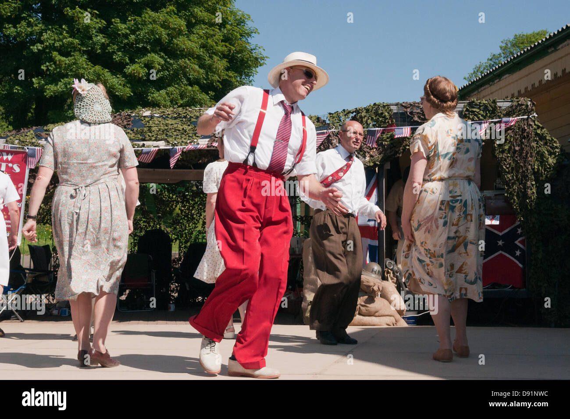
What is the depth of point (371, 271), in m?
8.203
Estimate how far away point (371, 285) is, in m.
7.930
